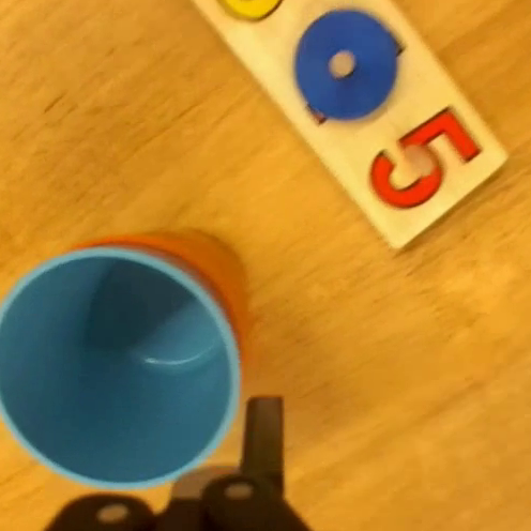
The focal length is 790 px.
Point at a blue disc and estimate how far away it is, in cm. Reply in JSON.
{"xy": [349, 95], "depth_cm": 28.7}
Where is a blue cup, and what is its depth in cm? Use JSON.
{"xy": [110, 358], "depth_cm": 32.5}
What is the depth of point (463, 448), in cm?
34.4
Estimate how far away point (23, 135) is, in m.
0.316
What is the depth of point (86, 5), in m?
0.299
